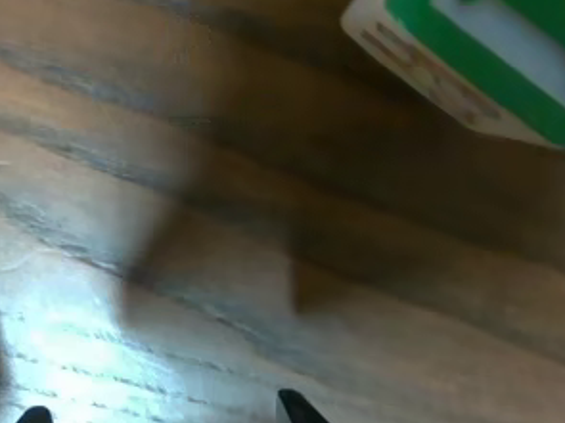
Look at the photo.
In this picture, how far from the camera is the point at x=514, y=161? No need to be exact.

0.11m.

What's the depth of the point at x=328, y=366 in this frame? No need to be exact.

0.12m.

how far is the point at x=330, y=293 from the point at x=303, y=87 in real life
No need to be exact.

0.04m.

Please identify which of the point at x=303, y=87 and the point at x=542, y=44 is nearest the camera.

The point at x=542, y=44.

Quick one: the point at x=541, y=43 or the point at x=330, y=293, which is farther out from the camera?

The point at x=330, y=293.

